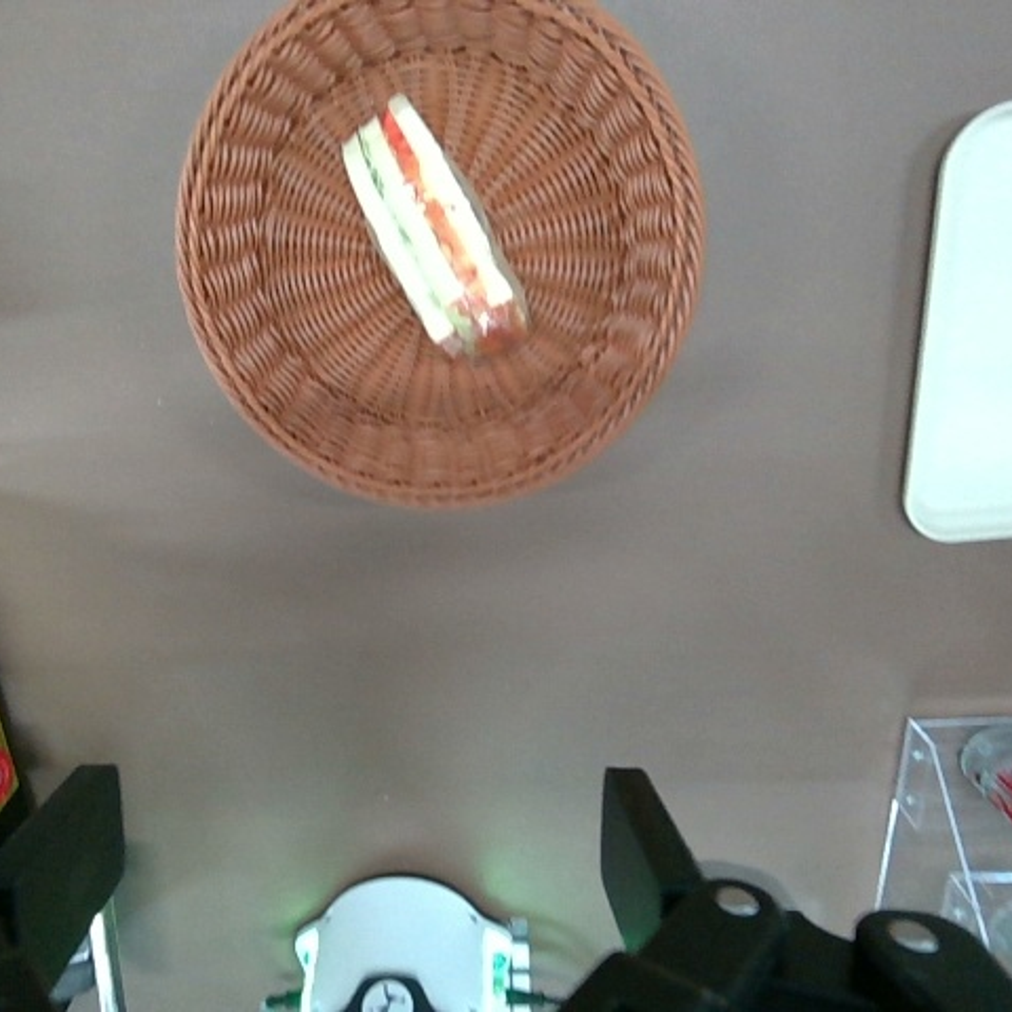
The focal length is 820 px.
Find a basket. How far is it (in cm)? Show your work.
Location: (258, 317)
Edges: (178, 253), (703, 253)
Size in the image = 703 - 178 = 525 px
True size ≈ 29.2 cm
Distance from the camera = focal length × true size / size in the image = 820 × 29.2 / 525 = 45.6 cm
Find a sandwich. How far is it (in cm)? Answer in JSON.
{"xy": [435, 224], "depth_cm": 40.5}
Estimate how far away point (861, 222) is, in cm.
48.6
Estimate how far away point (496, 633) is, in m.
0.60
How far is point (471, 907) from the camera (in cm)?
67.4
